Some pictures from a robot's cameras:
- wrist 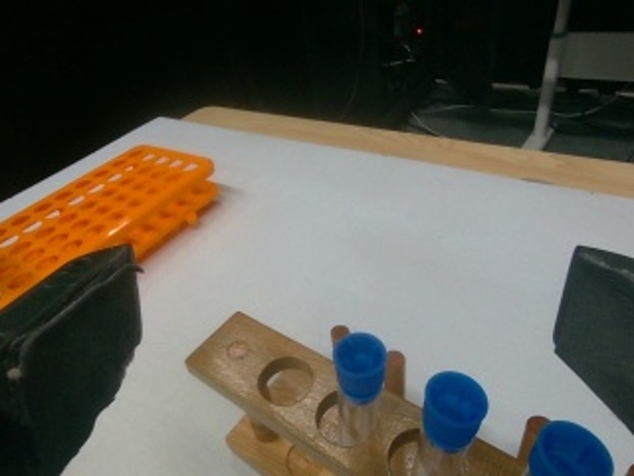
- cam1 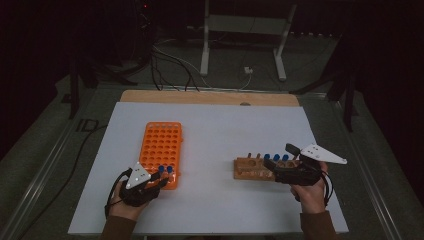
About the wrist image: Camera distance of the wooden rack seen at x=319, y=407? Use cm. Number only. 16.4
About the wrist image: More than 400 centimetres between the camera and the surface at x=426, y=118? Nope
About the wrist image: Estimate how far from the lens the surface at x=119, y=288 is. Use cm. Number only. 7.6
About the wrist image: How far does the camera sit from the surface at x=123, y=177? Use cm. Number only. 42.2
